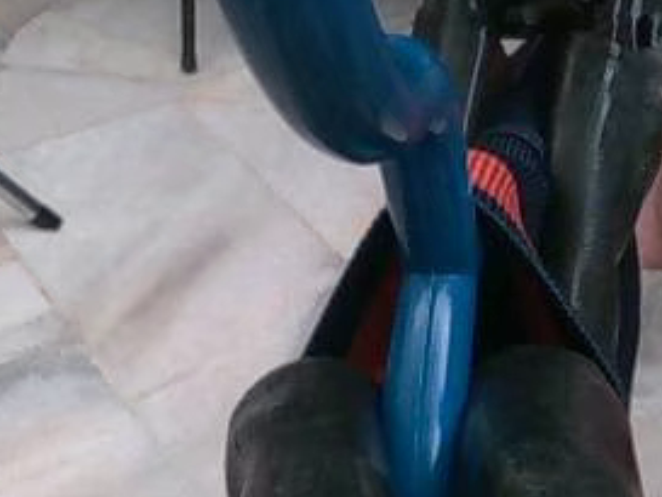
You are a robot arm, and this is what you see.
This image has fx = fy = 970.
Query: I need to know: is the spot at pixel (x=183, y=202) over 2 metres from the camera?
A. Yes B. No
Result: B
